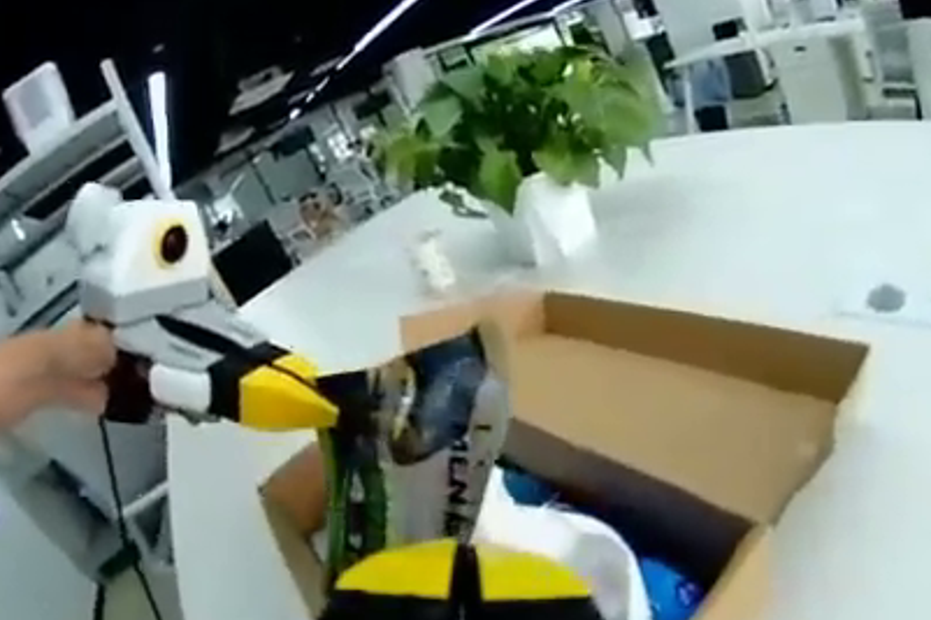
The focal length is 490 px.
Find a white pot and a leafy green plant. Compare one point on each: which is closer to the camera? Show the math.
White pot: at (549, 226), depth: about 65.2 cm
Leafy green plant: at (560, 112), depth: about 56.7 cm
Comparison: 56.7 < 65.2
Answer: leafy green plant
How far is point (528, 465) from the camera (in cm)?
29.2
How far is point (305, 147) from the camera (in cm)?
517.7
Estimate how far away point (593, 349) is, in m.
0.397
